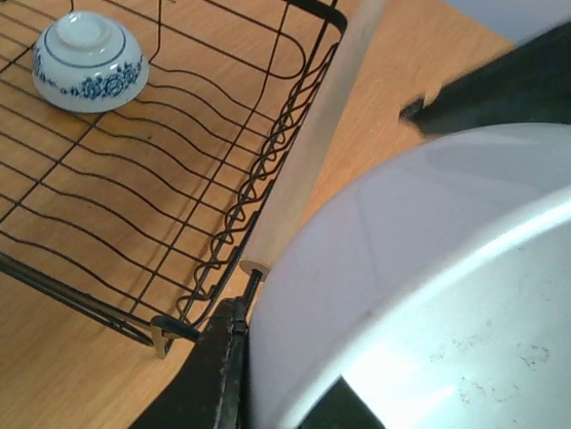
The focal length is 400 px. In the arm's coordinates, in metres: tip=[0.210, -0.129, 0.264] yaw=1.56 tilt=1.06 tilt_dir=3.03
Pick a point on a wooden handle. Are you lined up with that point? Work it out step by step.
Wooden handle: pixel (277, 225)
Spot straight below the gripper: (260, 321)
Error right in the image ≈ 0.019 m
Error up in the image ≈ 0.060 m
Image right, in the arm's axes = (cos(yaw), sin(yaw)) = (cos(1.56), sin(1.56)) = (0.011, 1.000)
Image up, in the arm's axes = (-sin(yaw), cos(yaw)) = (-1.000, 0.011)
Move = error right × image right + error up × image up = 0.019 × (0.011, 1.000) + 0.060 × (-1.000, 0.011) = (-0.060, 0.020) m
New position = tip + move = (0.210, -0.129) + (-0.060, 0.020) = (0.150, -0.109) m
Distance to move = √((-0.060)² + 0.020²) = 0.063 m
Lined up (within 0.02 m)? 0.063 ≥ 0.02, so no
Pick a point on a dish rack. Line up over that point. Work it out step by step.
Dish rack: pixel (122, 212)
Spot straight below the gripper: (260, 321)
Error right in the image ≈ -0.086 m
Error up in the image ≈ 0.158 m
Image right, in the arm's axes = (cos(yaw), sin(yaw)) = (cos(1.56), sin(1.56)) = (0.011, 1.000)
Image up, in the arm's axes = (-sin(yaw), cos(yaw)) = (-1.000, 0.011)
Move = error right × image right + error up × image up = -0.086 × (0.011, 1.000) + 0.158 × (-1.000, 0.011) = (-0.159, -0.084) m
New position = tip + move = (0.210, -0.129) + (-0.159, -0.084) = (0.051, -0.213) m
Distance to move = √((-0.159)² + (-0.084)²) = 0.180 m
Lined up before the move (within 0.02 m)? 0.180 ≥ 0.02, so no
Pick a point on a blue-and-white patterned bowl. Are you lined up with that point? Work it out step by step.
Blue-and-white patterned bowl: pixel (90, 68)
Spot straight below the gripper: (260, 321)
Error right in the image ≈ -0.136 m
Error up in the image ≈ 0.281 m
Image right, in the arm's axes = (cos(yaw), sin(yaw)) = (cos(1.56), sin(1.56)) = (0.011, 1.000)
Image up, in the arm's axes = (-sin(yaw), cos(yaw)) = (-1.000, 0.011)
Move = error right × image right + error up × image up = -0.136 × (0.011, 1.000) + 0.281 × (-1.000, 0.011) = (-0.282, -0.133) m
New position = tip + move = (0.210, -0.129) + (-0.282, -0.133) = (-0.072, -0.262) m
Distance to move = √((-0.282)² + (-0.133)²) = 0.312 m
Lined up (within 0.02 m)? 0.312 ≥ 0.02, so no
